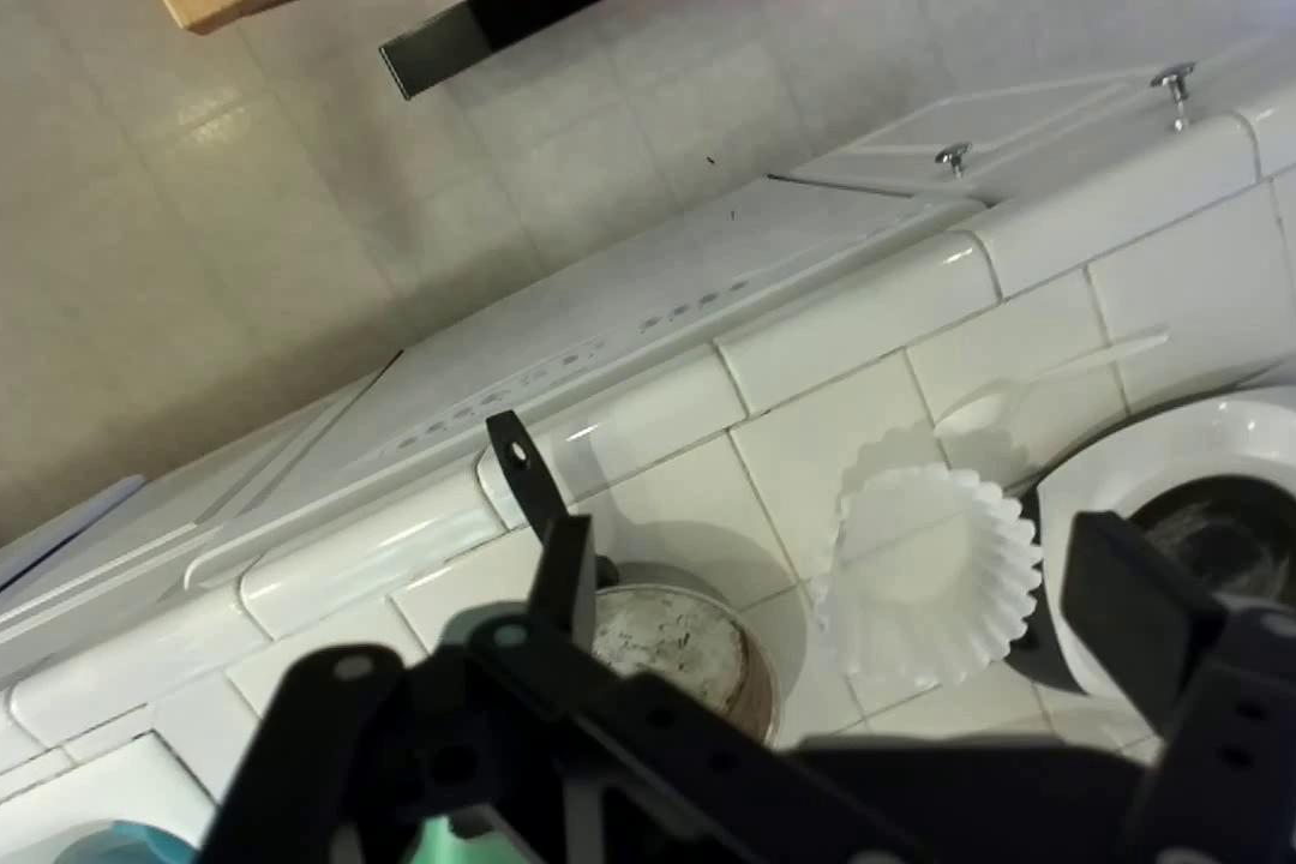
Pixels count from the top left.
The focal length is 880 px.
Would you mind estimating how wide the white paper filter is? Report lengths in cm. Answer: 11.4
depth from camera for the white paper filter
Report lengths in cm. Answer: 54.5
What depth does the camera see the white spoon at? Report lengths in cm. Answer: 51.3
